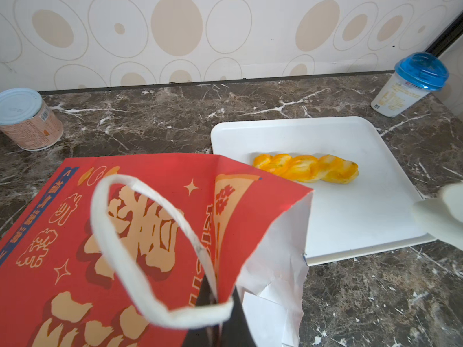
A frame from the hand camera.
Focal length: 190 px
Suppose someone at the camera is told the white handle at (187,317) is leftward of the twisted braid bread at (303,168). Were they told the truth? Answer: yes
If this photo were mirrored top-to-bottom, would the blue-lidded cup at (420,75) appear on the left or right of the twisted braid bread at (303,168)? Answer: right
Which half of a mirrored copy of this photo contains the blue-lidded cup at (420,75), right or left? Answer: left
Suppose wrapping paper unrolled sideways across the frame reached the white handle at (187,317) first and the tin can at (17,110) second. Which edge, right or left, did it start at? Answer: right
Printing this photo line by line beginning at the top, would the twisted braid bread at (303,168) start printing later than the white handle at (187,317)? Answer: no
